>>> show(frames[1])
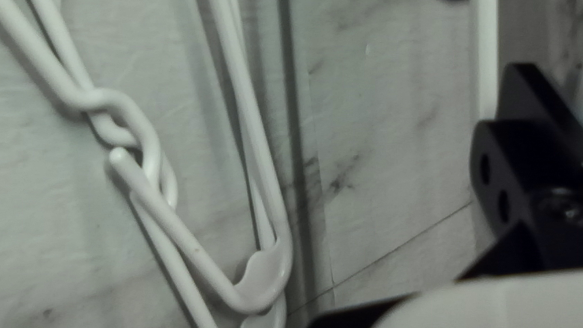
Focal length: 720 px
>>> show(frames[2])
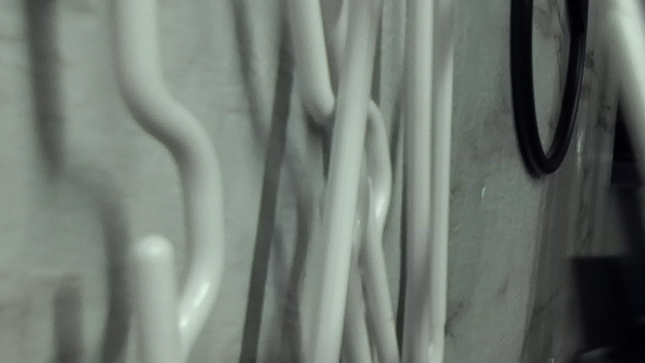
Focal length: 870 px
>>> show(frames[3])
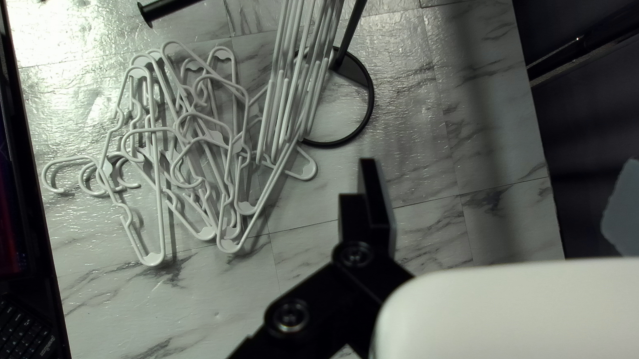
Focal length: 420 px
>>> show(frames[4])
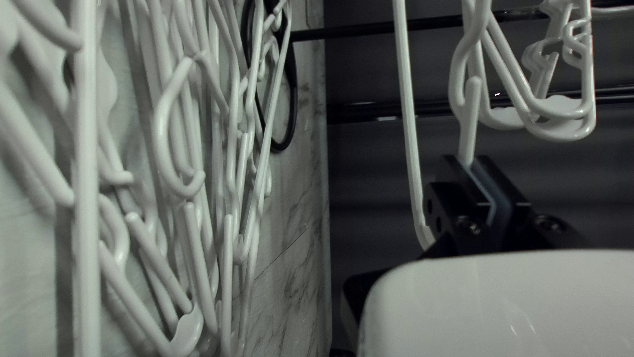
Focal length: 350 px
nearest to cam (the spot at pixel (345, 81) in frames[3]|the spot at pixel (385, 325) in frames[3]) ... the spot at pixel (385, 325) in frames[3]
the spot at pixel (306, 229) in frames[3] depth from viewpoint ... 25.3 inches
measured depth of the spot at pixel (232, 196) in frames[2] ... 5.7 inches
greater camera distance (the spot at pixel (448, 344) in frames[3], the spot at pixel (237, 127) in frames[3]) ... the spot at pixel (237, 127) in frames[3]
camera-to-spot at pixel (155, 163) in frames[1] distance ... 8.6 inches
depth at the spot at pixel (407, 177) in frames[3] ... 26.1 inches
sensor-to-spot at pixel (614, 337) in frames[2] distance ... 4.3 inches
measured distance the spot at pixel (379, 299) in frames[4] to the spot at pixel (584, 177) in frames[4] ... 33.4 inches
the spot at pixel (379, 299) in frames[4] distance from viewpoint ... 2.8 inches
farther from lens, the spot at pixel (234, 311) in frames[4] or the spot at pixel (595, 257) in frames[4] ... the spot at pixel (234, 311) in frames[4]
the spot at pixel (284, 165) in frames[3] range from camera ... 25.4 inches
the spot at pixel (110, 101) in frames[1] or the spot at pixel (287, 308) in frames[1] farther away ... the spot at pixel (287, 308) in frames[1]
